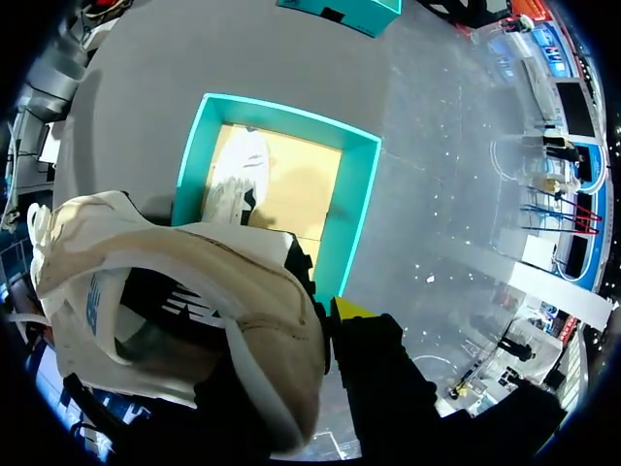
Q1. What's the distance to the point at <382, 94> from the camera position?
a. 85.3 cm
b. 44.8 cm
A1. b.

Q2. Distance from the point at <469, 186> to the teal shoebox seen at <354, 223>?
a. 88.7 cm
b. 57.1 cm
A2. b.

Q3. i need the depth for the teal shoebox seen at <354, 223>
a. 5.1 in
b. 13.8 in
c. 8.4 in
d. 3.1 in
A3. b.

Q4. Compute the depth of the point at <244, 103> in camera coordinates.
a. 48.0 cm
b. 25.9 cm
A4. b.

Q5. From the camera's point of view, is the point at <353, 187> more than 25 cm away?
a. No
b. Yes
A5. b.

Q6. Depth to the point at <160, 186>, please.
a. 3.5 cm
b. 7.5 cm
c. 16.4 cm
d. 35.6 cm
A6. d.

